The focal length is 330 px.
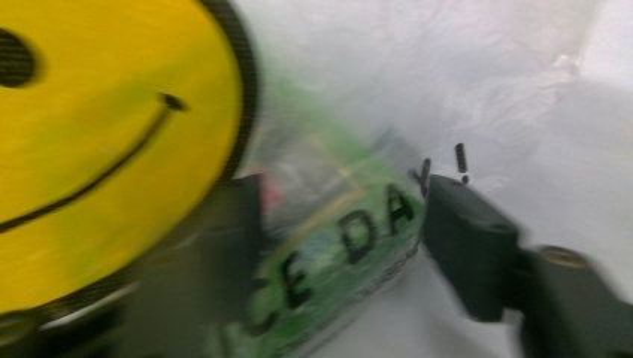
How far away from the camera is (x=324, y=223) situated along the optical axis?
0.108 meters

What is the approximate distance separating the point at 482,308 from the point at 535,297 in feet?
0.046

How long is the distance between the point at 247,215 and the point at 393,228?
52 millimetres

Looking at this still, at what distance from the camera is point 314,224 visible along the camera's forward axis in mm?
108

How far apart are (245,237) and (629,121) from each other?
0.529 ft

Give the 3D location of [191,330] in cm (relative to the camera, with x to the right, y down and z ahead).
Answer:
(-2.3, 2.9, 6.1)

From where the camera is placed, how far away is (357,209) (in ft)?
0.367

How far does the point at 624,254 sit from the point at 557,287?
73mm

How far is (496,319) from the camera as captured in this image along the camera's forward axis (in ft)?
0.269

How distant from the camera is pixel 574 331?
57 mm

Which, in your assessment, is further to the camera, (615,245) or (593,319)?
(615,245)

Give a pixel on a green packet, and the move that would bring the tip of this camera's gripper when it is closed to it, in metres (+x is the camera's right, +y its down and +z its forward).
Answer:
(329, 252), offset (-0.005, 0.017, -0.010)

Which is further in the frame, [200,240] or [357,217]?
[357,217]

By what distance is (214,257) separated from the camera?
0.256 feet

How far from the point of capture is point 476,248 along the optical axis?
8.0 centimetres

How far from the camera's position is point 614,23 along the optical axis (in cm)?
15.8

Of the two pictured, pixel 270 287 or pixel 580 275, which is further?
pixel 270 287

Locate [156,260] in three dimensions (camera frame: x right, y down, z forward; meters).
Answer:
(-0.037, 0.019, 0.074)
